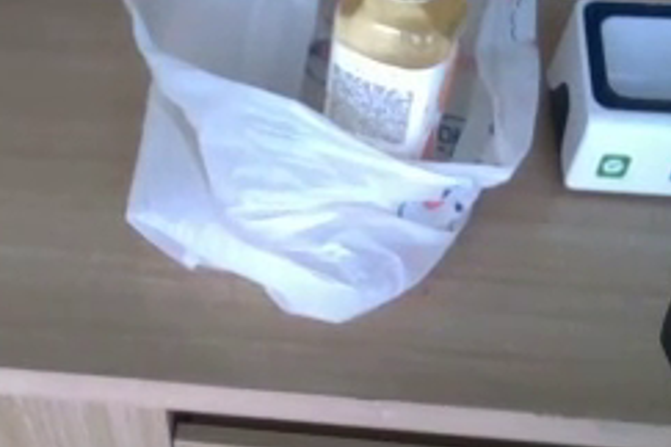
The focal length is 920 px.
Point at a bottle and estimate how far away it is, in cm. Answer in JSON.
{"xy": [404, 4], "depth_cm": 43.0}
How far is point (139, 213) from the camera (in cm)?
49.5
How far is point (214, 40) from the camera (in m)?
0.590
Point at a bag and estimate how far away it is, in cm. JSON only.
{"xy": [269, 197], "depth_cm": 46.5}
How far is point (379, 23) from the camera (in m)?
0.437
